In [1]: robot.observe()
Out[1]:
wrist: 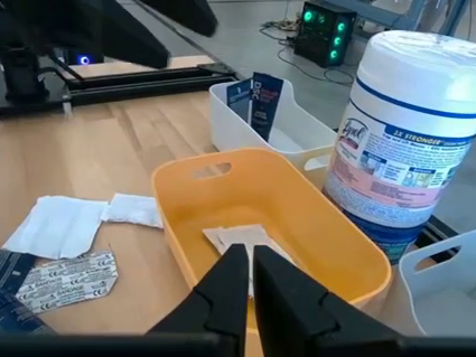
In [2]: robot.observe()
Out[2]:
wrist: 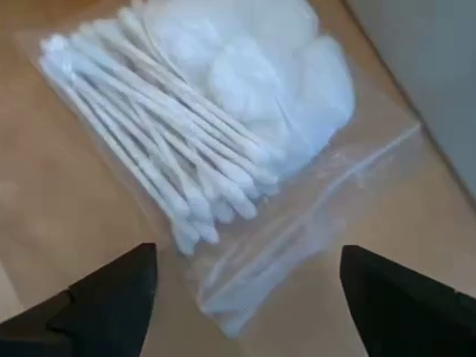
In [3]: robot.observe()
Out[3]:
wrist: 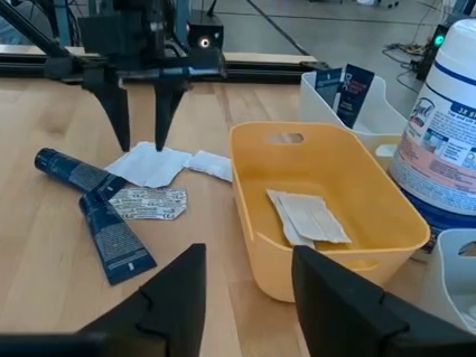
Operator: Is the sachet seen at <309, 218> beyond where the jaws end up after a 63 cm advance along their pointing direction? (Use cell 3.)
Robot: Nope.
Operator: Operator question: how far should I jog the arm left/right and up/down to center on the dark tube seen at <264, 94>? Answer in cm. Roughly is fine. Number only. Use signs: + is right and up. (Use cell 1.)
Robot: 5, 1
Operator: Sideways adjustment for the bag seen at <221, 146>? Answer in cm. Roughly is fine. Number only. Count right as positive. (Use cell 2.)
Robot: -1
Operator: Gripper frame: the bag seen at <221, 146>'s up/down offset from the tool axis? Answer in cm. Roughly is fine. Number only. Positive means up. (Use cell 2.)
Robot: 3
